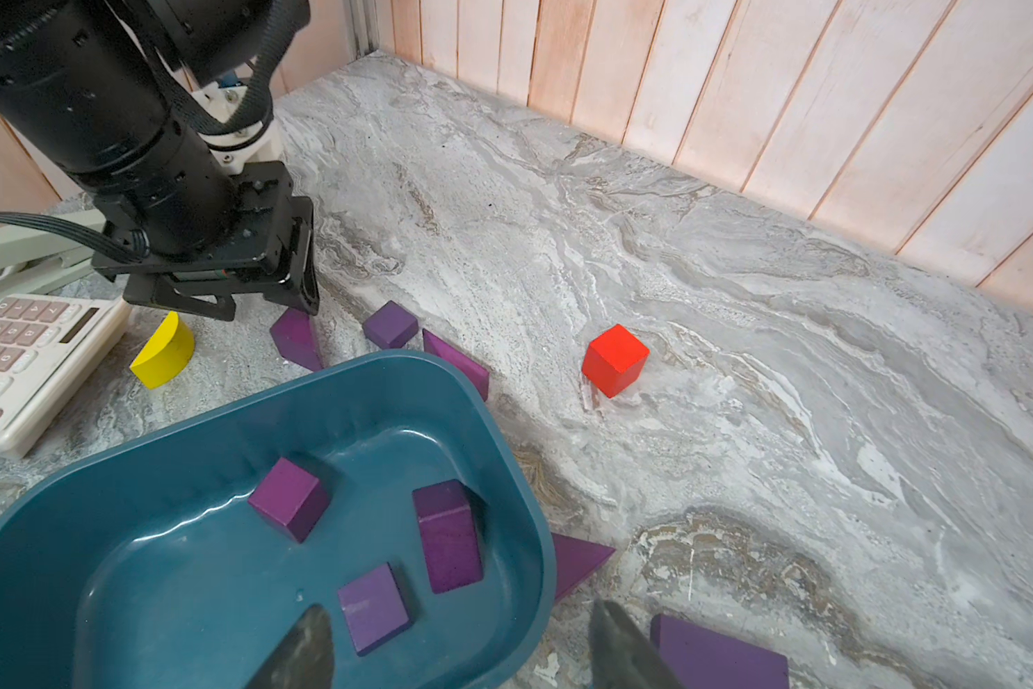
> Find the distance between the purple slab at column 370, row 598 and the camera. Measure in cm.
Somewhere near 24.5 centimetres.
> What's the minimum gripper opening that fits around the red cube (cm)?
Something like 4.2 centimetres.
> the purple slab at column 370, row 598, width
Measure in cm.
roughly 2.9 centimetres
